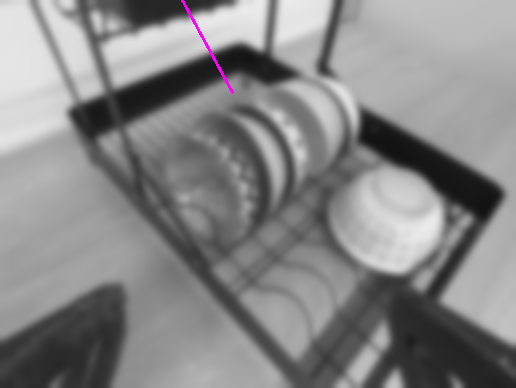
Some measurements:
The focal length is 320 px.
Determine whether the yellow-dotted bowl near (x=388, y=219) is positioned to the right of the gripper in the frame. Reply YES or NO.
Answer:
YES.
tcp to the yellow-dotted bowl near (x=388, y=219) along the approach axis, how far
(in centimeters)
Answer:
18 centimetres.
